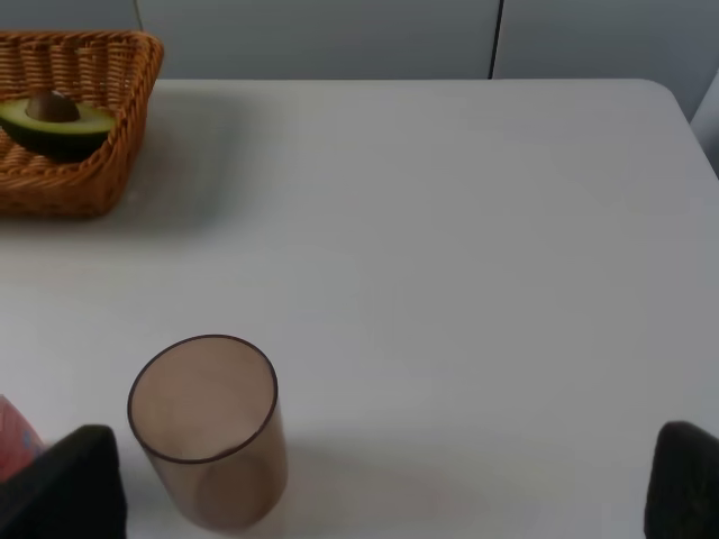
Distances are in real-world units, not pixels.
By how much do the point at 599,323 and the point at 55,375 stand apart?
35.5 cm

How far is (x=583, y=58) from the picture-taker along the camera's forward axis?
73.0 cm

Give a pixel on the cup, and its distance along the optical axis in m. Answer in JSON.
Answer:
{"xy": [208, 432], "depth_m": 0.378}

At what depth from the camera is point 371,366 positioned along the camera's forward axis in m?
0.433

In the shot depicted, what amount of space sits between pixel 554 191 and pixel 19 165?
42.6 cm

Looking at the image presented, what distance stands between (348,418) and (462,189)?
0.742 feet

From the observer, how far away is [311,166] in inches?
22.30

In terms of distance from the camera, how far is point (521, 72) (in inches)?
29.34

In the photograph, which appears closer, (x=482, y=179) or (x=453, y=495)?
(x=453, y=495)

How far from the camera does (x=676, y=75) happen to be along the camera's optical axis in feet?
2.420

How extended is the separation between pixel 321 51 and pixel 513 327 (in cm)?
42.2

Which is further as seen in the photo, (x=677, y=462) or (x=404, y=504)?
(x=404, y=504)

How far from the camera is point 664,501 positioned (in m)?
0.112

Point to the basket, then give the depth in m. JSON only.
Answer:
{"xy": [112, 168], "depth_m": 0.487}

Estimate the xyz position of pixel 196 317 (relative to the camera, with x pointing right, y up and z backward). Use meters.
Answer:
(-0.110, -0.029, -0.462)

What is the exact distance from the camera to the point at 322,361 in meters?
0.436

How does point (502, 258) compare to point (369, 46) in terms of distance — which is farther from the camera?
point (369, 46)

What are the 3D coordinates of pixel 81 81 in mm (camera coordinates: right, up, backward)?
(-235, 164, -582)

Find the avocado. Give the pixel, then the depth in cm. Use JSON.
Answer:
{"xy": [56, 127], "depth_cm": 51.0}

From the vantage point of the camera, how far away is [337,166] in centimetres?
56.6

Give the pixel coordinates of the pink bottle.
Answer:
(15, 432)
